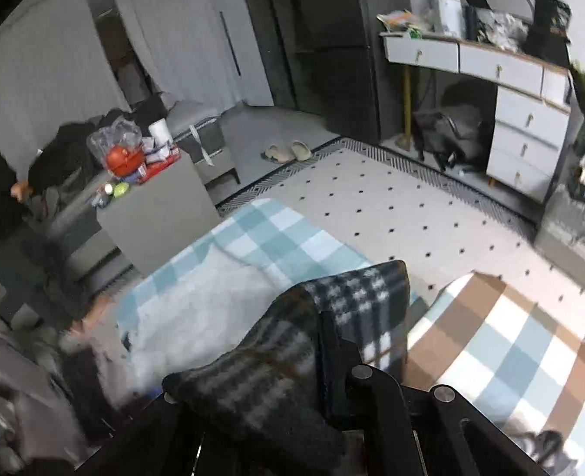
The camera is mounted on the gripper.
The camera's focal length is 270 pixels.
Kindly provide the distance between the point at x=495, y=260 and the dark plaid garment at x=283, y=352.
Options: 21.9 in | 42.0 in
42.0 in
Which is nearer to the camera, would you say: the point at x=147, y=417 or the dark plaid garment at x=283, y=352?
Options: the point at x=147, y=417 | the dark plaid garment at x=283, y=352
the point at x=147, y=417
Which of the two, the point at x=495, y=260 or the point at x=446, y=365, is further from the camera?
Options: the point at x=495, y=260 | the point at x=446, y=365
the point at x=495, y=260
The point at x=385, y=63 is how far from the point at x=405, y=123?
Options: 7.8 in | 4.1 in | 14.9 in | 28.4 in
14.9 in
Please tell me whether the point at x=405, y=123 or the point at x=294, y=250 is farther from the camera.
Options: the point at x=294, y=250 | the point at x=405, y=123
the point at x=405, y=123
